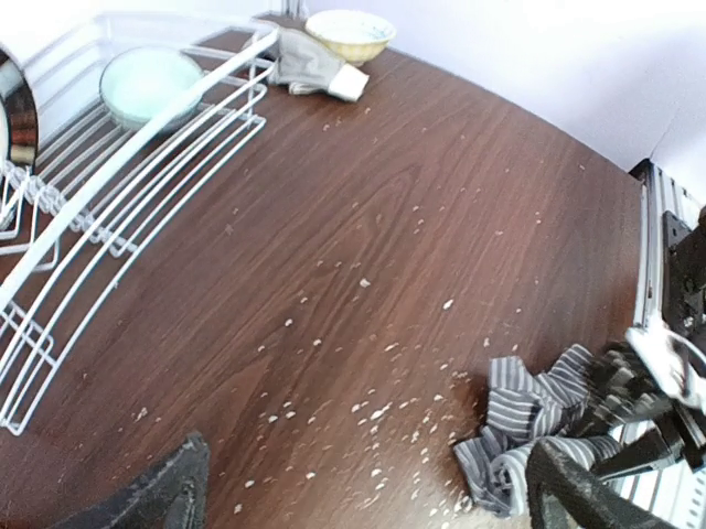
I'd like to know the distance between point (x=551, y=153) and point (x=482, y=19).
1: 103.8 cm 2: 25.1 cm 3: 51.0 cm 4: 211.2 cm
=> 2: 25.1 cm
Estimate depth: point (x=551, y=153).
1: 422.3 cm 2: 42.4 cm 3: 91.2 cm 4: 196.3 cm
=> 2: 42.4 cm
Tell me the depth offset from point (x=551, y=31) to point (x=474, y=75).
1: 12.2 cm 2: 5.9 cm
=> 1: 12.2 cm
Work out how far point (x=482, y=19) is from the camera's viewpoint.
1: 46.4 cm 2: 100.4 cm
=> 1: 46.4 cm
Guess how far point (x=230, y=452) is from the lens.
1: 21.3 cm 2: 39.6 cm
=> 1: 21.3 cm
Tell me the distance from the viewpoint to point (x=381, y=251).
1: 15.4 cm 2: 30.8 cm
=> 2: 30.8 cm
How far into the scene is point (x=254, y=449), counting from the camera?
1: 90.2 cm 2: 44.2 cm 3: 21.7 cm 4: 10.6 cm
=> 3: 21.7 cm
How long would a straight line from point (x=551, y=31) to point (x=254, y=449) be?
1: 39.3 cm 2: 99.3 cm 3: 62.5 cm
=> 3: 62.5 cm
